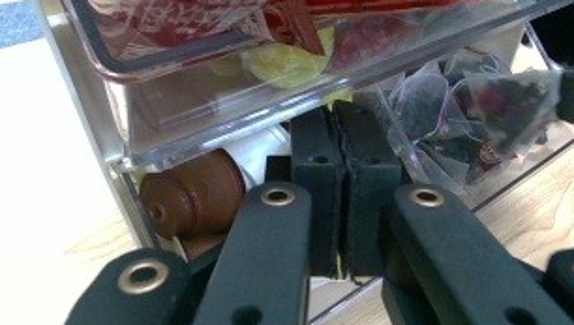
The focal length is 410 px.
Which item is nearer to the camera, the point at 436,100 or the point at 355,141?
the point at 355,141

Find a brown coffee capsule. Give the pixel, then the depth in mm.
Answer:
(190, 192), 186 mm

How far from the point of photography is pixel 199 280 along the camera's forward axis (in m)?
0.069

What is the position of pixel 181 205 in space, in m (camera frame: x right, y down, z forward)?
(-0.047, 0.019, 0.184)

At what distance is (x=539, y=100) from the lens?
19.3 cm

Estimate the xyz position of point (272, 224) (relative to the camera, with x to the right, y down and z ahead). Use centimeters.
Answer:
(-0.2, 1.0, 7.0)

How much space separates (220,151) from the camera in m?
0.200

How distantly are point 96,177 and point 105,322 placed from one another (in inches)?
10.12

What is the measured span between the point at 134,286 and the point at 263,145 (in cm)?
14.6

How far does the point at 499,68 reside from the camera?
0.854 feet

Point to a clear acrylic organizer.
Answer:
[81,104]

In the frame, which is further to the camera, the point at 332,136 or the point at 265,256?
the point at 332,136

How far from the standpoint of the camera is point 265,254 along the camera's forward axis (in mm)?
63

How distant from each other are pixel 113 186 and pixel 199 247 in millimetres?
50

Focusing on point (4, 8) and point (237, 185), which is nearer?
point (237, 185)

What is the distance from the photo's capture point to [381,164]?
0.277 ft

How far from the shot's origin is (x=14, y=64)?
0.339 meters

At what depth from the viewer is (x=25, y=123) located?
1.007 ft

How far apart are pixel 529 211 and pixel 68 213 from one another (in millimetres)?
329
